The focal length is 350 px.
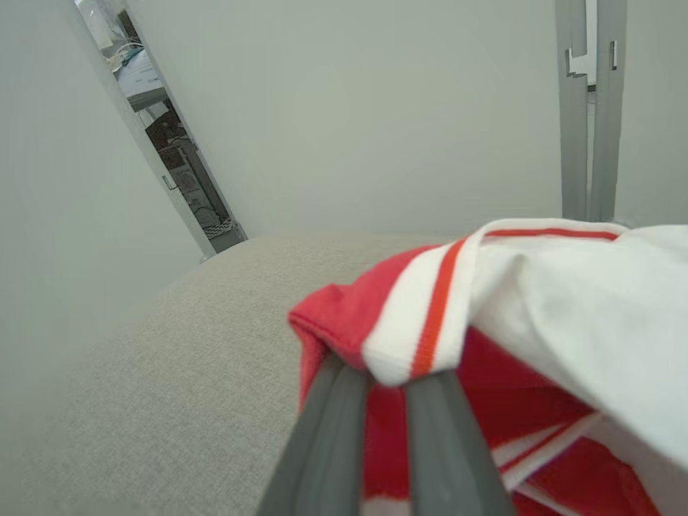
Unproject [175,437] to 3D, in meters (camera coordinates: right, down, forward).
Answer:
(-0.124, 0.132, 0.268)

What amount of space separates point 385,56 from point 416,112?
0.346 ft

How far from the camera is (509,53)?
19.22 inches

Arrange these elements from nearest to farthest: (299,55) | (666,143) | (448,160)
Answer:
(666,143)
(448,160)
(299,55)

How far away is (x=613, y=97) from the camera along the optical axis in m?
0.443

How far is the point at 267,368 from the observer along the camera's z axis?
294 mm

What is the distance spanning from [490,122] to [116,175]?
763mm

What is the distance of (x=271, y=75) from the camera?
0.767 m

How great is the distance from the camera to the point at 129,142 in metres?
0.797

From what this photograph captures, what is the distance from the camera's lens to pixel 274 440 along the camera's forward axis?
0.232 m

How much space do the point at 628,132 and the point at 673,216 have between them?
5.61 inches

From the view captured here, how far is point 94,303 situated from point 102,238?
0.140 meters

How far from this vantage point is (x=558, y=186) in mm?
545

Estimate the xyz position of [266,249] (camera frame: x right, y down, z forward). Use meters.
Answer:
(-0.114, -0.012, 0.536)

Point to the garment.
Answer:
(560, 344)

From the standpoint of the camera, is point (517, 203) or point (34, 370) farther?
point (34, 370)

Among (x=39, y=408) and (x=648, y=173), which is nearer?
(x=39, y=408)

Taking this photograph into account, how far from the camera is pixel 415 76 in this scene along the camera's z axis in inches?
23.10
